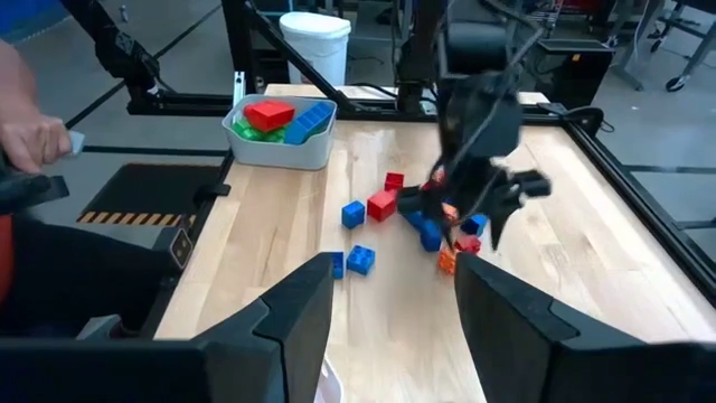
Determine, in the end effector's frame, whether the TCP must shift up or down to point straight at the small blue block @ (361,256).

Move the gripper down.

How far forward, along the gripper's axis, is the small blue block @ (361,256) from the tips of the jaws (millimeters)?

351 mm in the pointing direction.

